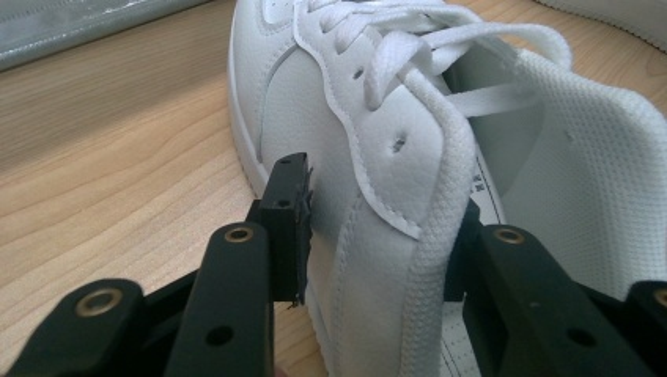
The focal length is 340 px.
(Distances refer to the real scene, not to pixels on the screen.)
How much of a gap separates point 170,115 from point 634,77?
31.0 centimetres

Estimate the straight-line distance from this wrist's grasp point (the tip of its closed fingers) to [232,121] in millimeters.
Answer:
81

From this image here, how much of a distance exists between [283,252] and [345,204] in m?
0.018

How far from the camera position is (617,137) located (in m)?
0.078

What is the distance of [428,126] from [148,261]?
0.130 m

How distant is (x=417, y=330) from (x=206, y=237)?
0.112 m

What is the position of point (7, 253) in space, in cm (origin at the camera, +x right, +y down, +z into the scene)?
(-13.2, 2.6, 13.7)

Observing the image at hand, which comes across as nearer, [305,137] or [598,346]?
[598,346]

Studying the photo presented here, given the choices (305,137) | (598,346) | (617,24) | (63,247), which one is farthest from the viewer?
(617,24)

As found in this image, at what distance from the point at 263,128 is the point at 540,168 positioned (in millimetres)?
92

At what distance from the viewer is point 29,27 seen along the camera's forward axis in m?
0.175

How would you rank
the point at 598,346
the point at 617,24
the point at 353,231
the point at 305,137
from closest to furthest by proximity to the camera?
1. the point at 598,346
2. the point at 353,231
3. the point at 305,137
4. the point at 617,24

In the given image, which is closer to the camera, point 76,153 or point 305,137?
point 305,137

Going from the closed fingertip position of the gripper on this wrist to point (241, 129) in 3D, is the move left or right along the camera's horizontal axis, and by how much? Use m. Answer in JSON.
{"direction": "left", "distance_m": 0.045}

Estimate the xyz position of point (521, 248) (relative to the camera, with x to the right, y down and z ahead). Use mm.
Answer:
(39, 12, 70)

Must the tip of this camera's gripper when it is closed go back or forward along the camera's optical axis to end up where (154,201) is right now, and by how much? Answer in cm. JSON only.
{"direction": "forward", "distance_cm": 4.7}

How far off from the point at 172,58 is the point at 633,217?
20.8 centimetres

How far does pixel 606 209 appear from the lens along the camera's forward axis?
0.087 meters

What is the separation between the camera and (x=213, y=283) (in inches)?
2.38

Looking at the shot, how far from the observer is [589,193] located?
0.090 metres

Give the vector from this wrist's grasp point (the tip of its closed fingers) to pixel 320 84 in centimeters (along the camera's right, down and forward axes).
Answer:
(-0.8, -2.5, -1.3)

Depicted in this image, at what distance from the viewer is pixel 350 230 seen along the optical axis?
0.251ft

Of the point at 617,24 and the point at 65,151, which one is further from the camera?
the point at 617,24

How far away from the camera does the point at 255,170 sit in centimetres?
13.7

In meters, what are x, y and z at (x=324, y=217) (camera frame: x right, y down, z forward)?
(-0.002, 0.008, 0.090)

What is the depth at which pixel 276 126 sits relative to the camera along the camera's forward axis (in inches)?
4.55

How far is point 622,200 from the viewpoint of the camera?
0.083 m
